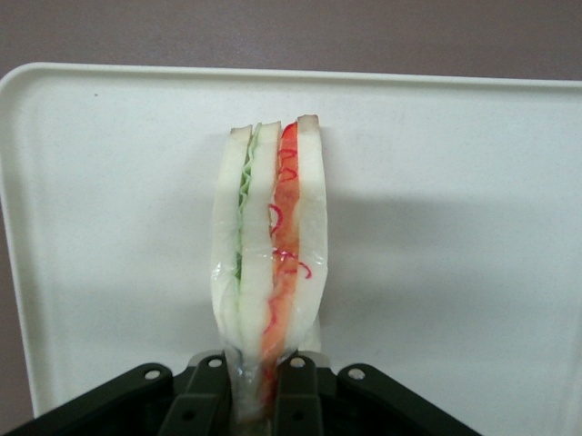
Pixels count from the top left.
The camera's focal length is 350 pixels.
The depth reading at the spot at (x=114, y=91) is 20.1 cm.
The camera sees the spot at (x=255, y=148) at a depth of 16.6 cm.
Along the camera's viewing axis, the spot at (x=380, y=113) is 20.3 cm out.
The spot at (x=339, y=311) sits 23.0 cm from the camera.
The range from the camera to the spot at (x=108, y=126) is 20.6 cm.
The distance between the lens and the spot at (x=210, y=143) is 20.8 cm.
